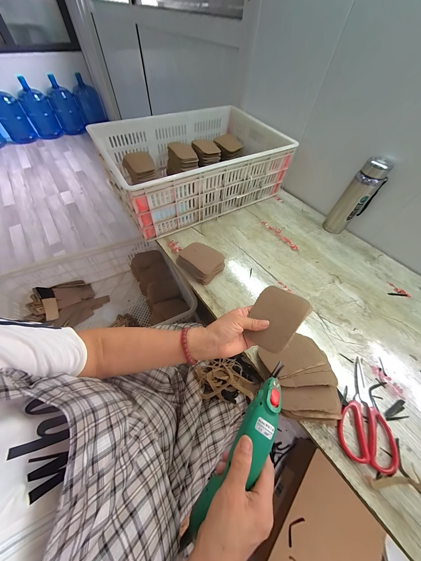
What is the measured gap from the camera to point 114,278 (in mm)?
923

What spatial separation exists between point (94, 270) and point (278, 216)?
83.9cm

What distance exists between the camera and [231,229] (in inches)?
26.02

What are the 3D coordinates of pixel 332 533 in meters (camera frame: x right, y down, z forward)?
(0.362, 0.755, 0.550)

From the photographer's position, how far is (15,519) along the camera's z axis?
0.437 ft

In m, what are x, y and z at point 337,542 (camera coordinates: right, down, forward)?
(0.372, 0.768, 0.541)

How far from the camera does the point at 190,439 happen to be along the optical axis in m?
0.344

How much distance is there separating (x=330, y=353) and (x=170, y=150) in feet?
2.927

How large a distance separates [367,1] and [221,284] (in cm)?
78.4

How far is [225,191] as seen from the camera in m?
0.626

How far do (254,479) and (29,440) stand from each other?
0.250m

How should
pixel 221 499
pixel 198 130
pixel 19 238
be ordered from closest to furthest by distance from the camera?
1. pixel 221 499
2. pixel 198 130
3. pixel 19 238

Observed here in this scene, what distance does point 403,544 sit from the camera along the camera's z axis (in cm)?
28.5

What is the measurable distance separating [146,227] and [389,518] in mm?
774

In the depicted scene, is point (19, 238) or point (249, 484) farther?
point (19, 238)

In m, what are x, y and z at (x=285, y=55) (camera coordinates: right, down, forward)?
(0.305, -0.917, 0.751)

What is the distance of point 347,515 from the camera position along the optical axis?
0.555 m

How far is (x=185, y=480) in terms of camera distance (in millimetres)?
324

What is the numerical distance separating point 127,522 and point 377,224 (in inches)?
34.82

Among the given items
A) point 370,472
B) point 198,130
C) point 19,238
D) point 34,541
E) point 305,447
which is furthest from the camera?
point 19,238

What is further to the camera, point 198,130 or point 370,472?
point 198,130

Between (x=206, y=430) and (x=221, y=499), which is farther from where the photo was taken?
(x=206, y=430)

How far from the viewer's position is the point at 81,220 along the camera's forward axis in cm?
157.5
